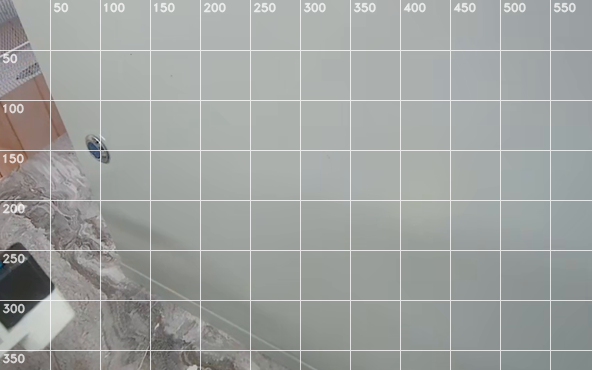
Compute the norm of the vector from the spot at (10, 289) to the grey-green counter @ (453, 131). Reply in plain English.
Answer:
Close to 22.3 centimetres.
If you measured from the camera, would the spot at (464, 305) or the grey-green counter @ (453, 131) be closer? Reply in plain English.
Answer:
Pretty sure it's the grey-green counter @ (453, 131).
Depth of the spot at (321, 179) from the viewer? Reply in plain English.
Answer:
Somewhere near 26.1 centimetres.
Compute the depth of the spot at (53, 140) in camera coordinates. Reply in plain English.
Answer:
80.9 centimetres from the camera.
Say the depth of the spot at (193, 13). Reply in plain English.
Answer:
I'd say 24.1 centimetres.
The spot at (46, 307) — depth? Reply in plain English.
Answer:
About 23.3 centimetres from the camera.
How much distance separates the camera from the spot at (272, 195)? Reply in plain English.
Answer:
Maybe 29.1 centimetres.
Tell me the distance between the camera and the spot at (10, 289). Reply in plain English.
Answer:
Its depth is about 22.1 centimetres.
